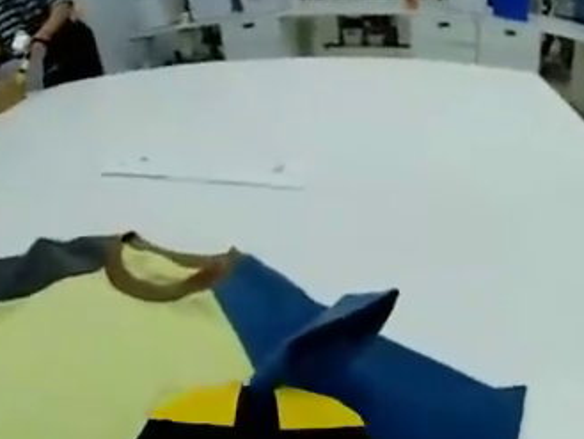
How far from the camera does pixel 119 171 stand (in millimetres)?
481

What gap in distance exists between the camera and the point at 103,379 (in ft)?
0.717

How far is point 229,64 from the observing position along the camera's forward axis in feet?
3.036

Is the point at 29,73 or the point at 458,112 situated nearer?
the point at 458,112

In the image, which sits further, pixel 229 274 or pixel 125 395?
pixel 229 274

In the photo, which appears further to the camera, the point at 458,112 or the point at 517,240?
the point at 458,112

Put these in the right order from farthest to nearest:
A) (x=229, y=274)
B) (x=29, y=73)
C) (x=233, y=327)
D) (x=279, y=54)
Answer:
(x=279, y=54), (x=29, y=73), (x=229, y=274), (x=233, y=327)

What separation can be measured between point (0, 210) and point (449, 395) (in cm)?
58.3

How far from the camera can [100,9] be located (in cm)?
213.0

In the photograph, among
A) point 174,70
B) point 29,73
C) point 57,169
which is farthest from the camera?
point 29,73

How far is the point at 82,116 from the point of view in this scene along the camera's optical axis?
2.441 feet

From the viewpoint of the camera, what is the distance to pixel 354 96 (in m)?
0.630

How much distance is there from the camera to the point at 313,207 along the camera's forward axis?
0.375 meters

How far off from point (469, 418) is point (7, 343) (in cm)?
33.9

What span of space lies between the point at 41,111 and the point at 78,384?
97.3 centimetres

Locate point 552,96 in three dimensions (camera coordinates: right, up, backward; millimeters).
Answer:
(543, 242, -610)

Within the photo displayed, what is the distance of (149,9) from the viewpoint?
2173 mm

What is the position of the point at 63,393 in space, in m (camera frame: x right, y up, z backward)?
(-0.155, -0.124, -0.207)

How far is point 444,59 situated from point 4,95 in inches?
84.10

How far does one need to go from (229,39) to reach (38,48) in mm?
1286

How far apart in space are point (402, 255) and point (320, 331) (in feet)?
0.636

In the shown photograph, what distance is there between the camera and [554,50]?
11.282 ft

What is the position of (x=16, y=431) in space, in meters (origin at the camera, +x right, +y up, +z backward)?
(-0.184, -0.151, -0.179)
